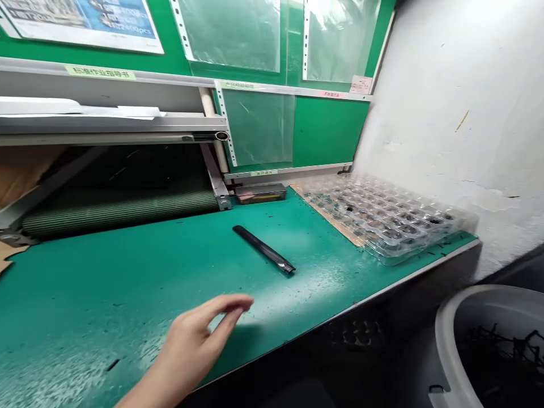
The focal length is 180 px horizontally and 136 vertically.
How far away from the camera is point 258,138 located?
606 millimetres

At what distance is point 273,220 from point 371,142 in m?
0.634

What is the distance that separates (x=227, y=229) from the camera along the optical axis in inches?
22.03

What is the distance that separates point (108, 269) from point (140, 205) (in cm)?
22.3

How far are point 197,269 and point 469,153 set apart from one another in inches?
32.60

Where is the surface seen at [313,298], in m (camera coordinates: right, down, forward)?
(0.081, 0.243, 0.343)

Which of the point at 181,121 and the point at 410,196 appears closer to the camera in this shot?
the point at 181,121

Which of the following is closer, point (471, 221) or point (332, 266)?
point (332, 266)

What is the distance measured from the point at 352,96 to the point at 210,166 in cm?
63.3

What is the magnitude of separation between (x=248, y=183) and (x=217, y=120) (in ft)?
1.110

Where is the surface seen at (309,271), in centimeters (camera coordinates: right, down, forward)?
(8.7, 20.3, 40.2)

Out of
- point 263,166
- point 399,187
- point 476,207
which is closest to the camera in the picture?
point 476,207

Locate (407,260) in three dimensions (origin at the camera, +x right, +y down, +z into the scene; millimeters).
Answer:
(341, 188, 409)

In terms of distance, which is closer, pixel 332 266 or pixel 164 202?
pixel 332 266

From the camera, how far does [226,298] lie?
248 mm

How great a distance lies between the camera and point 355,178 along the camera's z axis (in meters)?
0.763

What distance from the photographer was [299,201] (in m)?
0.690

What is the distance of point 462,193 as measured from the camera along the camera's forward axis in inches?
18.97

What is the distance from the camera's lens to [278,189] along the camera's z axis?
2.297ft

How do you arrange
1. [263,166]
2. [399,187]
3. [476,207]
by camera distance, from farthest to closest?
[263,166] > [399,187] > [476,207]

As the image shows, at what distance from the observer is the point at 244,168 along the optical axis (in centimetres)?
97.2

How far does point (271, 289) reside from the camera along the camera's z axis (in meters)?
0.372

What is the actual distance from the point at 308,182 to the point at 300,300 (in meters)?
0.521
